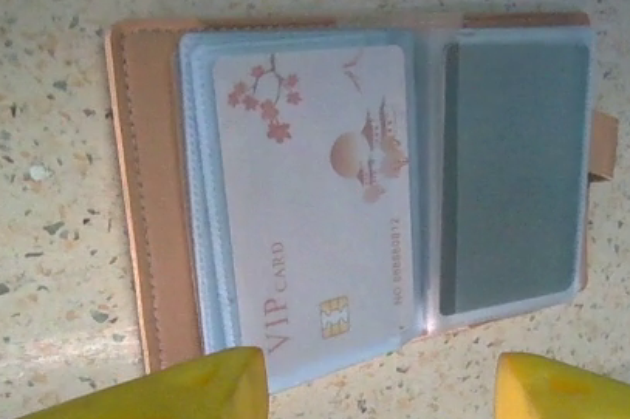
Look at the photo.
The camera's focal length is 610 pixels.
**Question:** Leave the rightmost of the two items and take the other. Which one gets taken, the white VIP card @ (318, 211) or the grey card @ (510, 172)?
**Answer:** The white VIP card.

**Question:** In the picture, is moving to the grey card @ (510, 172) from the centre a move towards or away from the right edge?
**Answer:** Towards.

